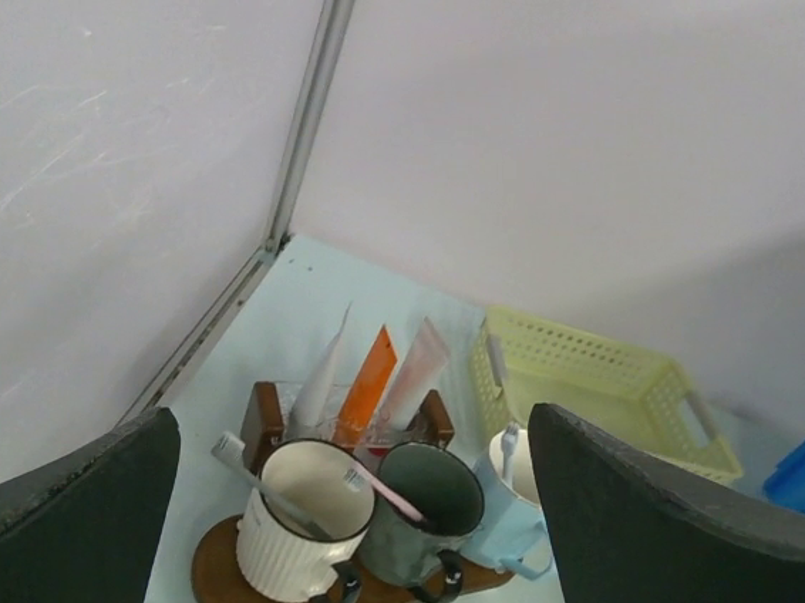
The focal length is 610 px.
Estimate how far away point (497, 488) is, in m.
0.484
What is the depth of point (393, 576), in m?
0.492
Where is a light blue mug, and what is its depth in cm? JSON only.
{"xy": [511, 532], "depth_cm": 49.4}
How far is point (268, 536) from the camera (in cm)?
42.2
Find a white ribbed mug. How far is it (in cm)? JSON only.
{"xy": [293, 562], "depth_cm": 42.2}
